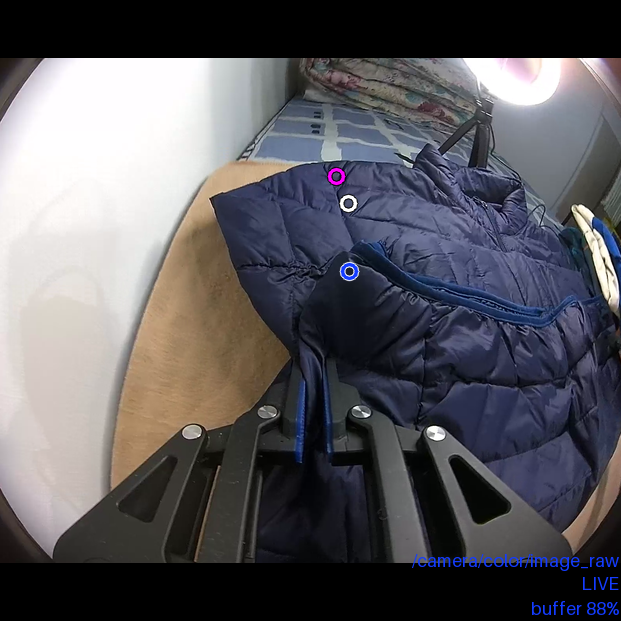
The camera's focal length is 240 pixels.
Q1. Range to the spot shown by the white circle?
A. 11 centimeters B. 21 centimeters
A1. B

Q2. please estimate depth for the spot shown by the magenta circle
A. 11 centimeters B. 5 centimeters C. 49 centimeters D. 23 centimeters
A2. D

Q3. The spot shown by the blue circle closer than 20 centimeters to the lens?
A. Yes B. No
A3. A

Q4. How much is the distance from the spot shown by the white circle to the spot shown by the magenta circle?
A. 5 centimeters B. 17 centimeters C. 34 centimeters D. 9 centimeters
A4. A

